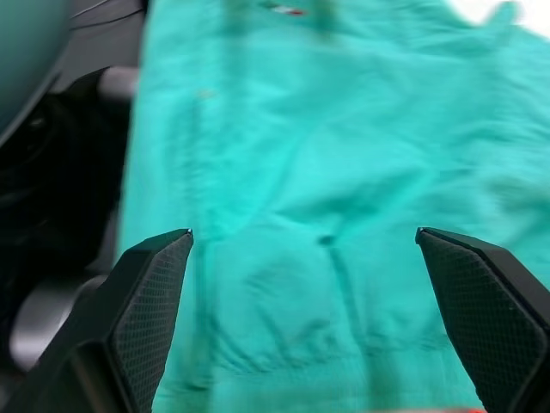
Operator: How far back from the lens is point column 528, row 380?
Robot: Approximately 6.0 cm
Operator: Camera distance of point column 485, row 18?
Robot: Approximately 28.0 cm
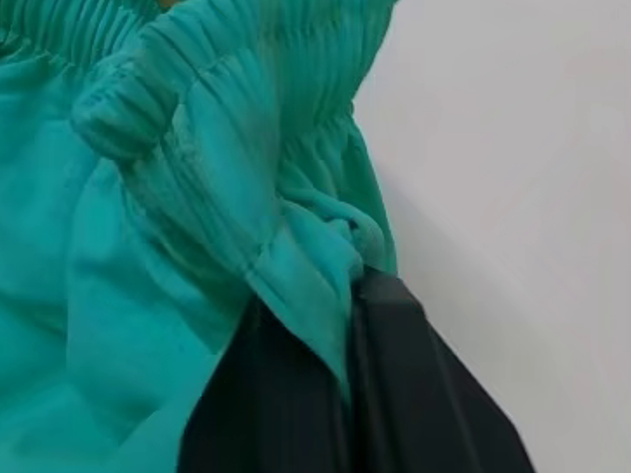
Operator: How far back from the lens is point column 353, row 153?
Robot: Approximately 11.7 cm
Operator: Camera distance of point column 520, row 82?
Robot: Approximately 26.2 cm
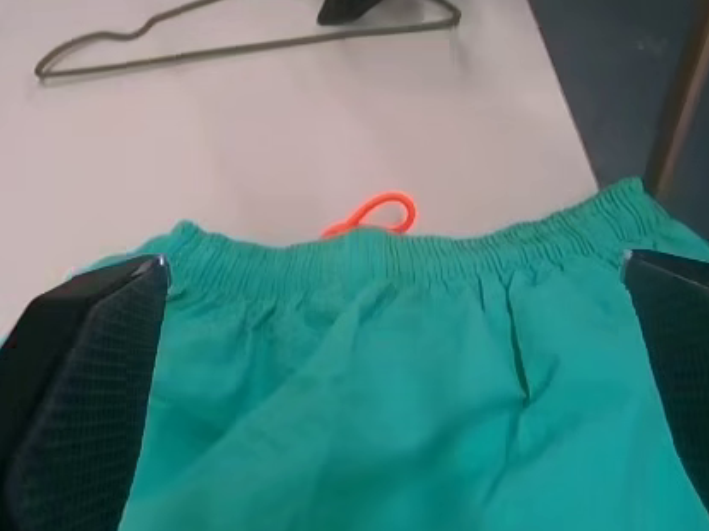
Operator: How far back from the lens is point column 593, row 379?
Robot: Approximately 23.8 cm
Operator: Camera distance of point column 405, row 139?
Robot: Approximately 36.0 cm
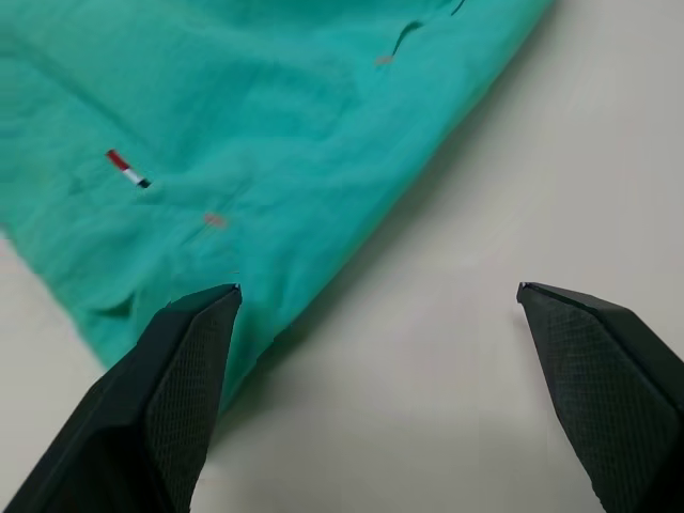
Operator: How far back from the lens is point column 422, row 280?
Robot: Approximately 12.6 cm
Operator: Camera distance of point column 301, row 253?
Robot: Approximately 11.3 cm
